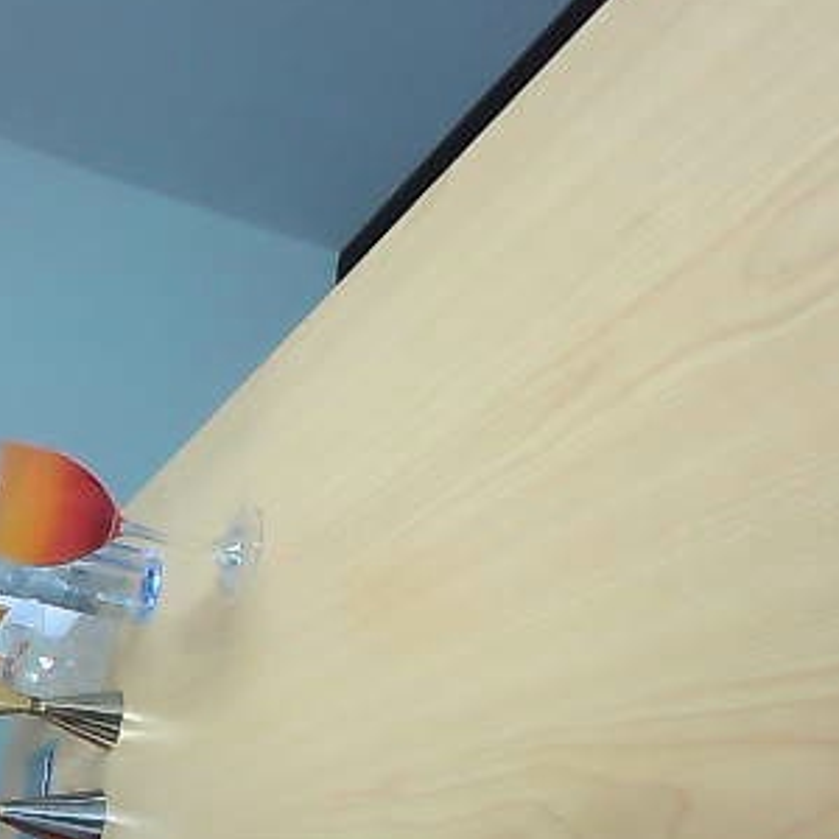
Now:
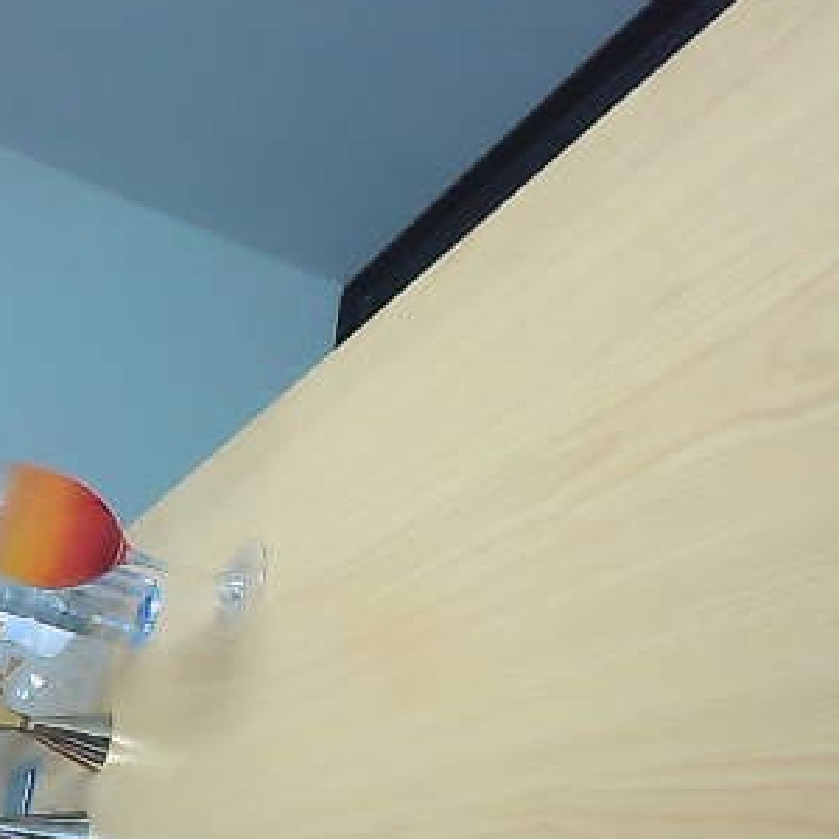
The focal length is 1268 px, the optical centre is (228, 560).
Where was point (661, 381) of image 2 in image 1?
[637, 305]
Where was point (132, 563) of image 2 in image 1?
[131, 536]
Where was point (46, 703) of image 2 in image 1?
[56, 684]
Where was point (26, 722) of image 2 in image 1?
[36, 704]
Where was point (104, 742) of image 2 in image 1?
[116, 719]
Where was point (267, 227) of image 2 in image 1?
[258, 198]
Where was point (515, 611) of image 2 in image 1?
[505, 551]
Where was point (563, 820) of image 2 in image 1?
[561, 758]
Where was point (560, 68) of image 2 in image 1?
[543, 14]
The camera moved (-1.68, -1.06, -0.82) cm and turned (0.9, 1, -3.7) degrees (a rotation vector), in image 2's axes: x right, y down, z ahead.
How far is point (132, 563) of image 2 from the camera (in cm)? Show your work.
Match in image 1: (131, 536)
Lens distortion: small
With the camera's turn undone = (131, 536) rotated by (-0.9, -1, 3.7) degrees = (110, 549)
Shift in x = 110 − 132 = -22 px
Pixels from centre = 110 − 228 = -118 px
Depth = (focal length × move right − pixels from centre × move ahead) / shift = (1268 × (-1.68) − (-118) × (-0.82)) / (-22) = (-2130.24 − 96.76) / (-22) = -2227 / (-22) = 101.2 cm
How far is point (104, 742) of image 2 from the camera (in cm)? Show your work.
Match in image 1: (116, 719)
Lens distortion: small
With the camera's turn undone = (116, 719) rotated by (-0.9, -1, 3.7) degrees = (83, 731)
Shift in x = 83 − 104 = -21 px
Pixels from centre = 83 − 228 = -145 px
Depth = (focal length × move right − pixels from centre × move ahead) / shift = (1268 × (-1.68) − (-145) × (-0.82)) / (-21) = (-2130.24 − 118.9) / (-21) = -2249.14 / (-21) = 107.1 cm
